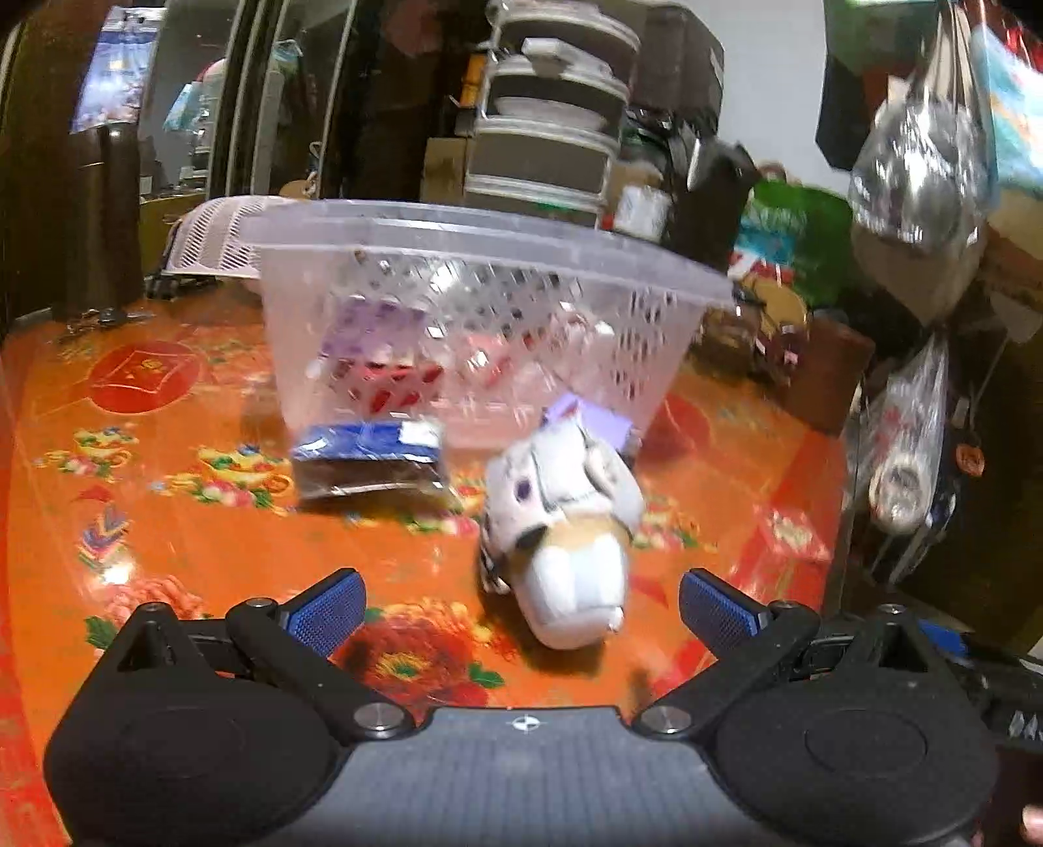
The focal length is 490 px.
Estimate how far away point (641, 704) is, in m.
0.163
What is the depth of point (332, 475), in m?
0.212
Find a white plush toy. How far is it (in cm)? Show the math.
Location: (562, 498)
Edges: (551, 648), (571, 416)
Size in the image = √((571 - 551)² + (648 - 416)²) = 233 px
True size ≈ 8.4 cm
Distance = focal length · true size / size in the image = 490 · 8.4 / 233 = 17.7 cm
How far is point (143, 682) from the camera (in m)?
0.053
